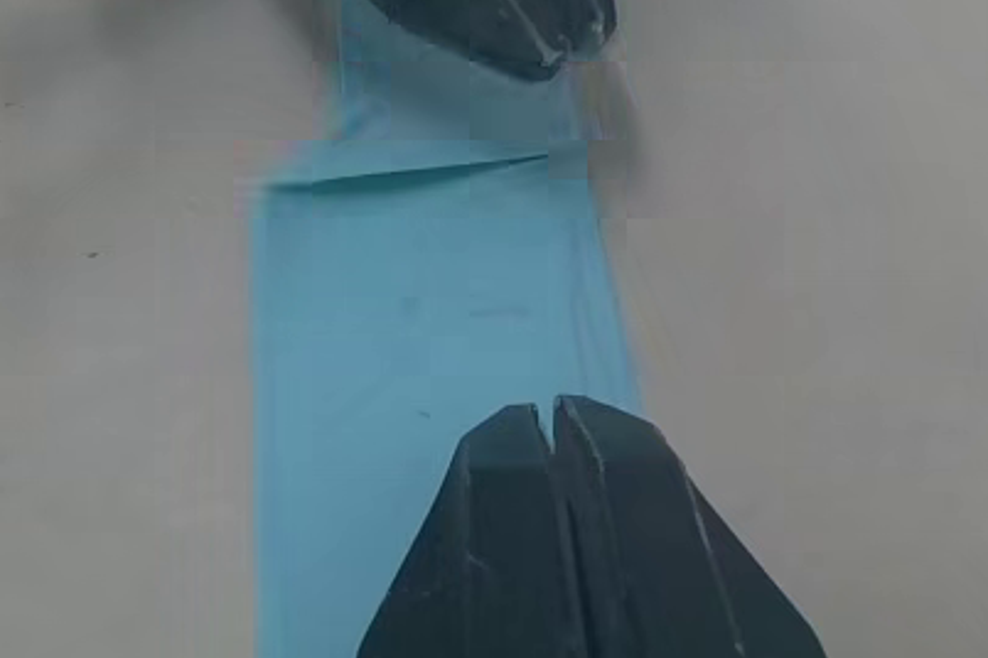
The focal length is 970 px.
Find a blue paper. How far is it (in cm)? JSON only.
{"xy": [428, 273], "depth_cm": 12.1}
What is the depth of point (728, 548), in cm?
7.1
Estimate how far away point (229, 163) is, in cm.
13.3
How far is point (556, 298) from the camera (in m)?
0.119
